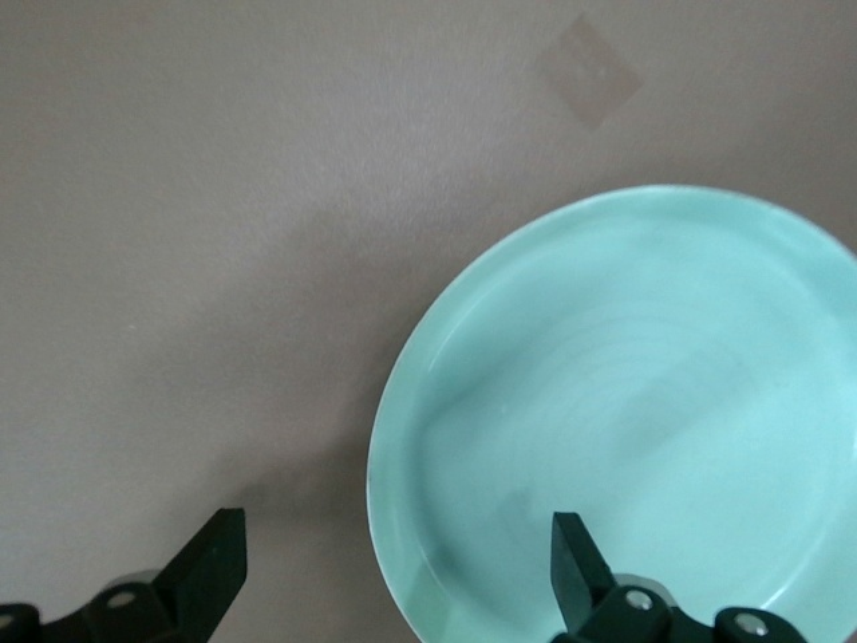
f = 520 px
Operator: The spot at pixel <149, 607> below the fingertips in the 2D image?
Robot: Yes.
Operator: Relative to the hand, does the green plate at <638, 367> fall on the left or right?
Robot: Right.
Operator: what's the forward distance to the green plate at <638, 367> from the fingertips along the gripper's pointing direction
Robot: 16 mm.
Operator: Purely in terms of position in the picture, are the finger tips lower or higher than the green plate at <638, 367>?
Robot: Lower.
